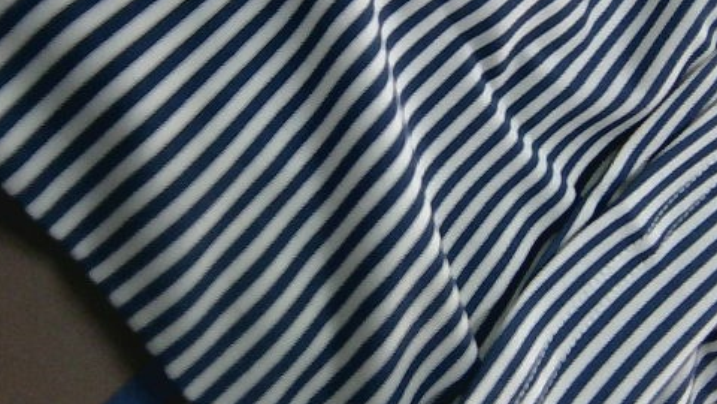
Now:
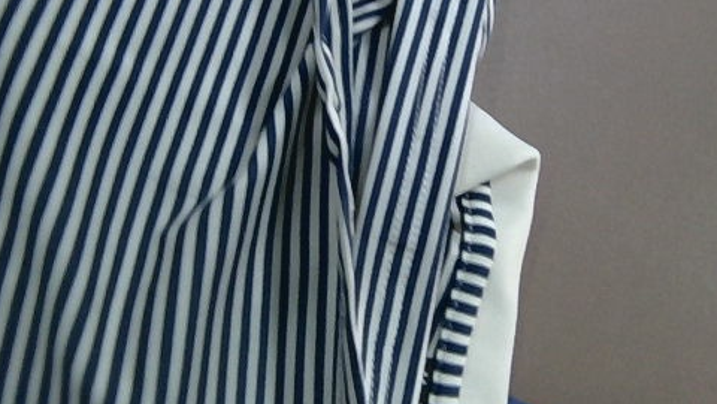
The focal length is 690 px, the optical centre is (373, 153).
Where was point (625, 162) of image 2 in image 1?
out of view
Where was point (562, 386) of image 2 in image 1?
out of view
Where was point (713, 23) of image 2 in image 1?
out of view
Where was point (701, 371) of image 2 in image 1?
out of view
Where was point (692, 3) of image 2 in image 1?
out of view
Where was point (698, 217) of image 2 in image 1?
out of view
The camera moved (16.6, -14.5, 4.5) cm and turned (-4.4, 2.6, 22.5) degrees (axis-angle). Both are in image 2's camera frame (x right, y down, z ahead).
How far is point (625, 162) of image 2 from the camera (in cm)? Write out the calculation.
In image 1: out of view, so can't triangulate
Depth ≈ 28.0 cm
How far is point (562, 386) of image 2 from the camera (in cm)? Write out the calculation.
In image 1: out of view, so can't triangulate
Depth ≈ 24.8 cm
